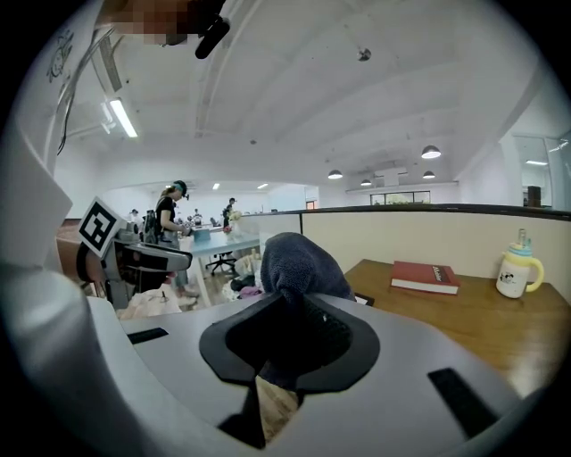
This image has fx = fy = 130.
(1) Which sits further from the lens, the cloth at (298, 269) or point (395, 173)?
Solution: Point (395, 173)
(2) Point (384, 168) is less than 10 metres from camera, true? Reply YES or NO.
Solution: YES
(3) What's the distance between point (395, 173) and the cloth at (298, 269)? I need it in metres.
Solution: 6.29 metres
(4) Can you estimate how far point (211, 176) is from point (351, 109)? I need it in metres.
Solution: 4.06 metres
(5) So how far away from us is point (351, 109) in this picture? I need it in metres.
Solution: 2.44 metres
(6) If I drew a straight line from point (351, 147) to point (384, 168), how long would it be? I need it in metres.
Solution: 2.04 metres
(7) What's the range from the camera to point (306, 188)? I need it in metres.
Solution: 5.76 metres
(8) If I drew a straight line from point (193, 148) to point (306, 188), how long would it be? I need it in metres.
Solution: 4.43 metres
